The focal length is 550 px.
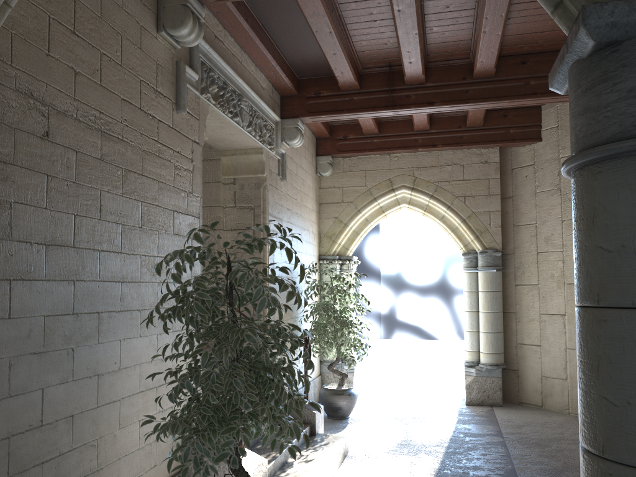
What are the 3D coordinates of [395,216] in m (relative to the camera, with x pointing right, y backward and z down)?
(1.19, -8.40, -0.73)

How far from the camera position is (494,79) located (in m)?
4.78

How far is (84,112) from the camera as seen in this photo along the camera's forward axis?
2.34 meters

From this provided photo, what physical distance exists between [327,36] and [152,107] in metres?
1.66

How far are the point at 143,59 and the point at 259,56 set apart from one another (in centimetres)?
165

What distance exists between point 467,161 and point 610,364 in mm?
5847

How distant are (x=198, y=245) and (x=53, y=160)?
1.32 meters

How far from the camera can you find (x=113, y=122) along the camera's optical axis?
256cm

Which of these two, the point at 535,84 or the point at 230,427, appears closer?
the point at 230,427

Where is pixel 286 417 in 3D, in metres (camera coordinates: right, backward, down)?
(-0.14, -2.38, 0.66)

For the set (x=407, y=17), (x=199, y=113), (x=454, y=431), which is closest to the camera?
(x=199, y=113)

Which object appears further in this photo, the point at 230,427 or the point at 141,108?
the point at 141,108

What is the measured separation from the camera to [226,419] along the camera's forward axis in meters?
2.24

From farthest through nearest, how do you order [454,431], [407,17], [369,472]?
[454,431]
[369,472]
[407,17]

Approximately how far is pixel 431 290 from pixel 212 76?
17.8 ft

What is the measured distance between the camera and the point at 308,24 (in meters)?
3.84

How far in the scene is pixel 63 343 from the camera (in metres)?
2.19

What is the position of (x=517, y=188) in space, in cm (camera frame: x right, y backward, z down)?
(229, -634, -87)

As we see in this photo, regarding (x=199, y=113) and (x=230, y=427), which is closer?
(x=230, y=427)

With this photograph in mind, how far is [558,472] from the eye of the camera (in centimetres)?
394

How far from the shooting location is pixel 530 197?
618 cm

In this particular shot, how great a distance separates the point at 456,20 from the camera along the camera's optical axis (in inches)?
163

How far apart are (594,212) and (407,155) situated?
583 cm
